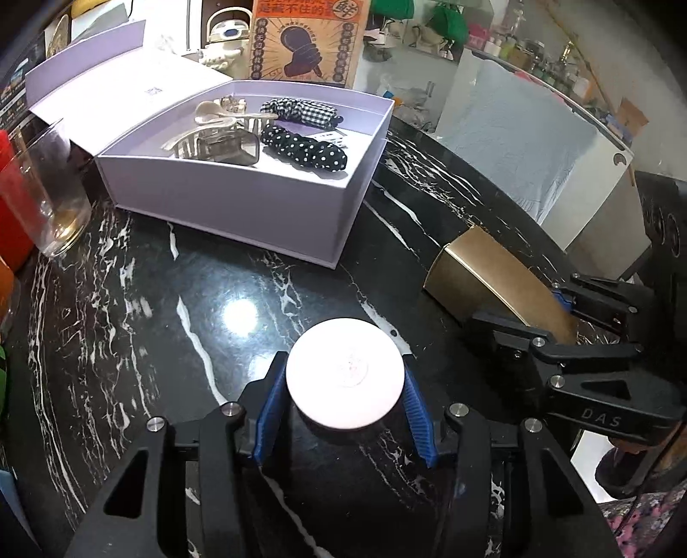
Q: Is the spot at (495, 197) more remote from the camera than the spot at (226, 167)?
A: yes
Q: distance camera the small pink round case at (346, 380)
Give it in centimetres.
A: about 10.2 centimetres
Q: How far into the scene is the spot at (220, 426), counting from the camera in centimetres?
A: about 6.7 centimetres
